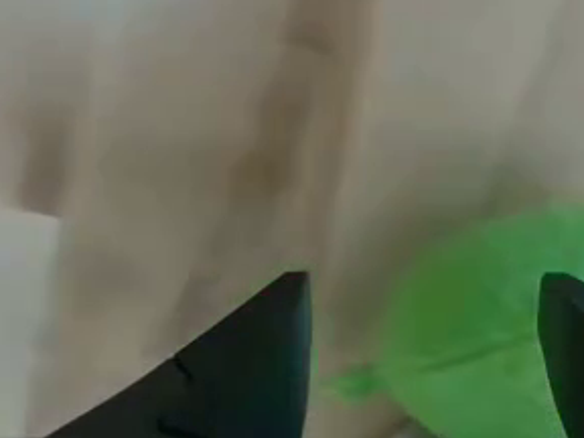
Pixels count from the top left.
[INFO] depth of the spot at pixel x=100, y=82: 5.3 in
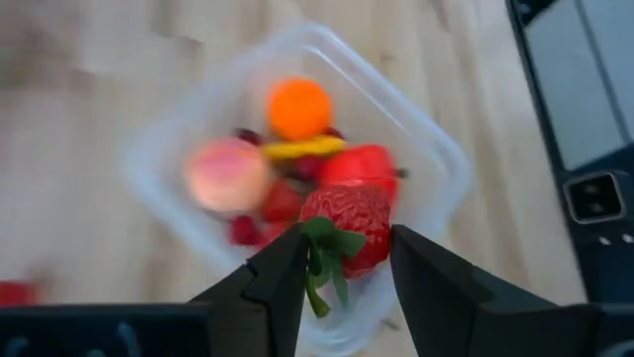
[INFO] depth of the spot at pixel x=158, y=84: 10.3 in
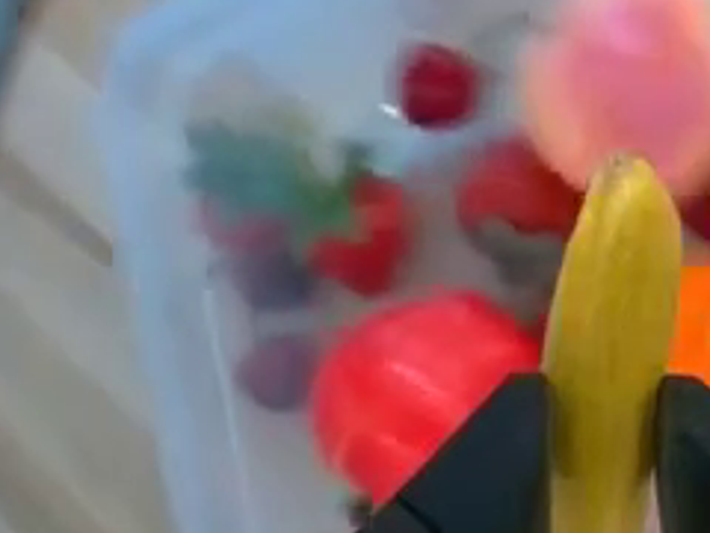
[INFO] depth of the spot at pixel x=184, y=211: 10.6 in
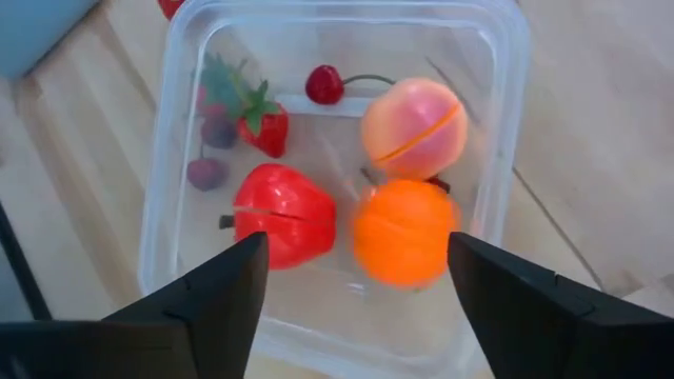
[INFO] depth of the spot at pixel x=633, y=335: 1.9 in
